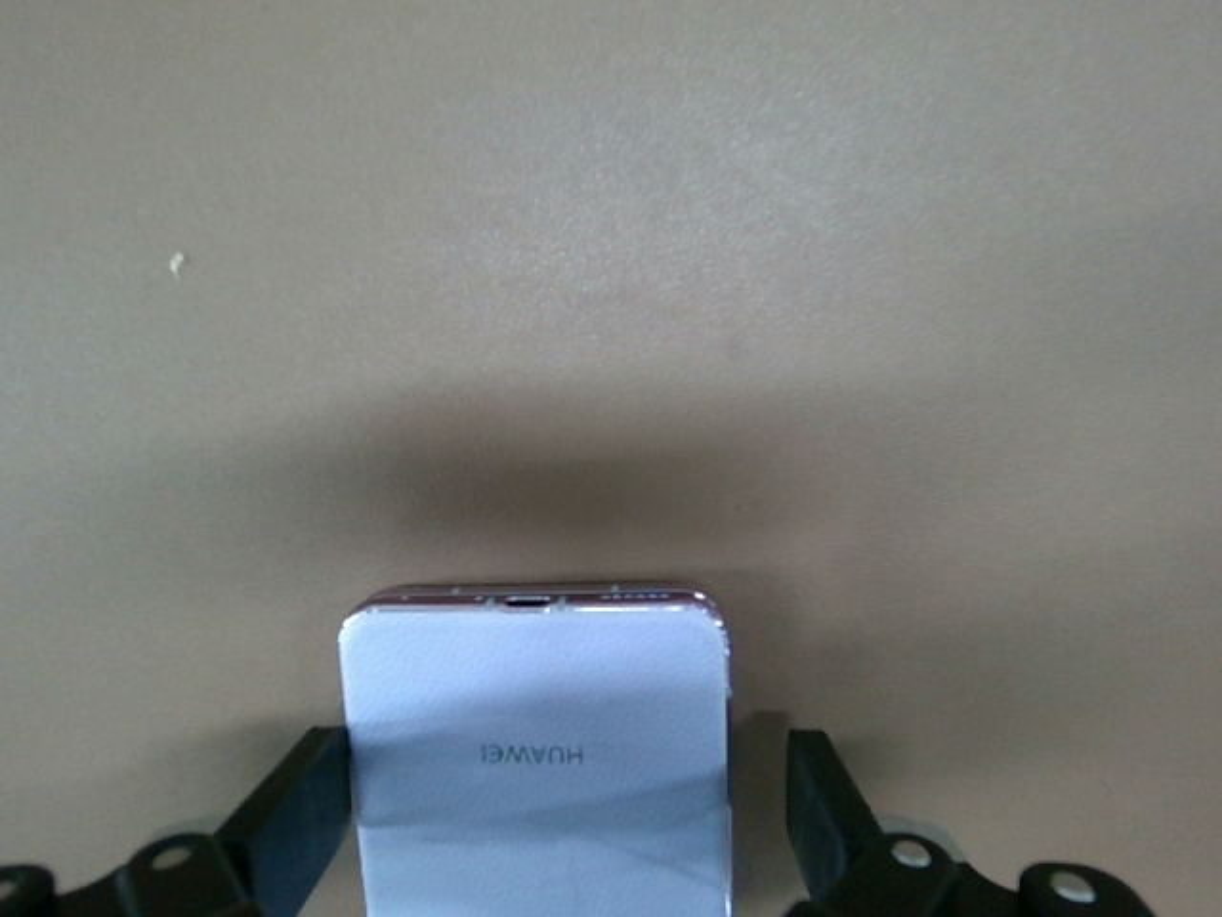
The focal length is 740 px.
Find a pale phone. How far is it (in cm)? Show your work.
Location: (541, 726)
Opposite edges: (352, 750), (726, 750)
Apparent span = 726 - 352 = 374 px
True span ≈ 7.2 cm
Depth = focal length × true span / apparent span = 740 × 7.2 / 374 = 14.2 cm
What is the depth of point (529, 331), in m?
0.142
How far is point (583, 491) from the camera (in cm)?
14.7
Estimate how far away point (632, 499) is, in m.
0.148
